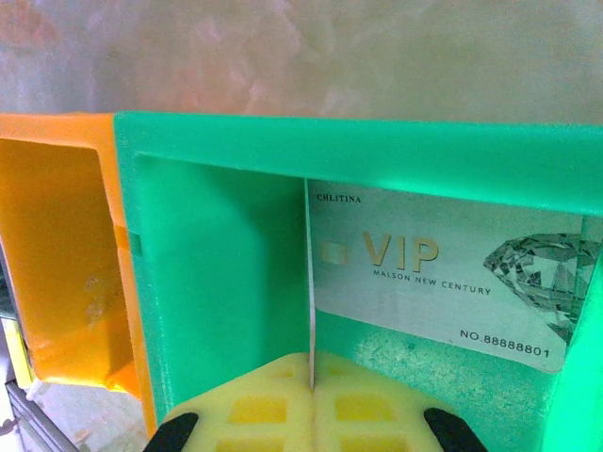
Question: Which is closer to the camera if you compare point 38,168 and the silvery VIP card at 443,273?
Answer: The silvery VIP card at 443,273.

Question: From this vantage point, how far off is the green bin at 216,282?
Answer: About 11.9 cm.

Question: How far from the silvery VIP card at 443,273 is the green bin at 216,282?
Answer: About 7.2 cm.

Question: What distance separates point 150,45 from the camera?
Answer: About 19.7 cm.

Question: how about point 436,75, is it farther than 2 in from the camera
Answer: Yes.

